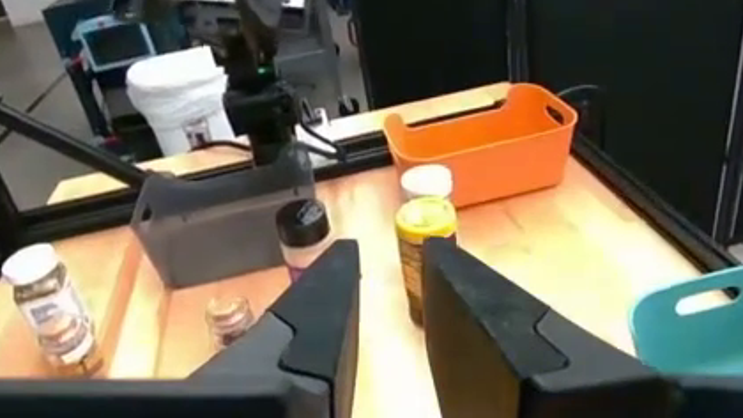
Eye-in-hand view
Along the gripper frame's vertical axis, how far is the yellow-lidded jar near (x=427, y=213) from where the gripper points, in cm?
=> 15 cm down
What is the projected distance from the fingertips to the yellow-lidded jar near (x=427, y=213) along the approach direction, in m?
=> 0.32 m
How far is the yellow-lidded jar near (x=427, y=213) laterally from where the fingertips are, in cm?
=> 6 cm to the right
